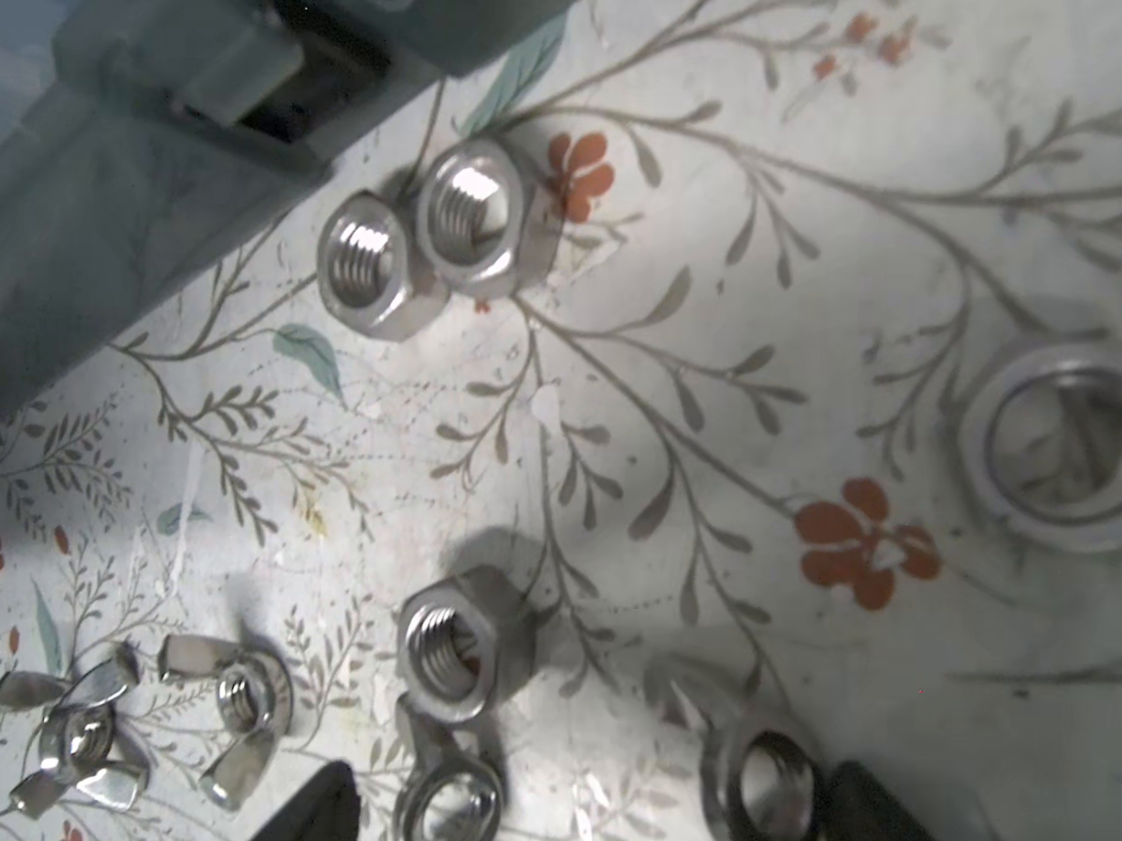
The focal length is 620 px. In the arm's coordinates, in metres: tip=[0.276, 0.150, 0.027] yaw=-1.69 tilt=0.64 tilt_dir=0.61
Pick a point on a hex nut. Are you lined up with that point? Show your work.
Hex nut: at (389, 263)
Going straight down, the gripper lands at: (631, 743)
Error right in the picture ~ -0.046 m
Error up in the picture ~ 0.084 m
Picture right, in the arm's axes = (cos(yaw), sin(yaw)) = (cos(-1.69), sin(-1.69)) = (-0.119, -0.993)
Picture up, in the arm's axes = (-sin(yaw), cos(yaw)) = (0.993, -0.119)
Move = error right * picture right + error up * picture up = -0.046 * (-0.119, -0.993) + 0.084 * (0.993, -0.119) = (0.089, 0.036) m
Target = tip + move = (0.276, 0.150) + (0.089, 0.036) = (0.365, 0.186) m
Length of the move = sqrt(0.089**2 + 0.036**2) = 0.096 m
Lined up (within 0.02 m)? 0.096 >= 0.02, so no
